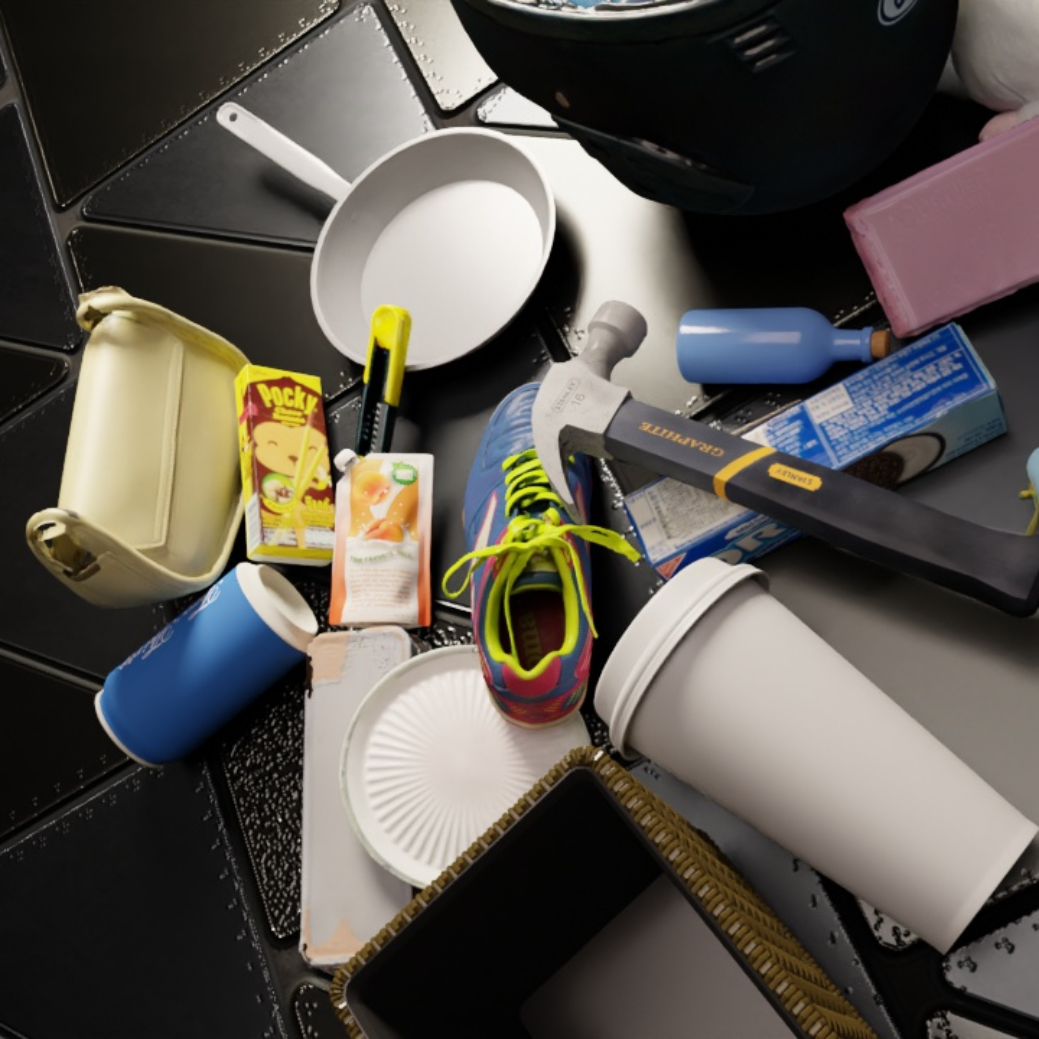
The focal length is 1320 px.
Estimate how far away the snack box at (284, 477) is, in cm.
96.1
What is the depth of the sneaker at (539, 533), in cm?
83.0
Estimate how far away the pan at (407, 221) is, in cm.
101.9
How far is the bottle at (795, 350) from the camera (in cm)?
84.1
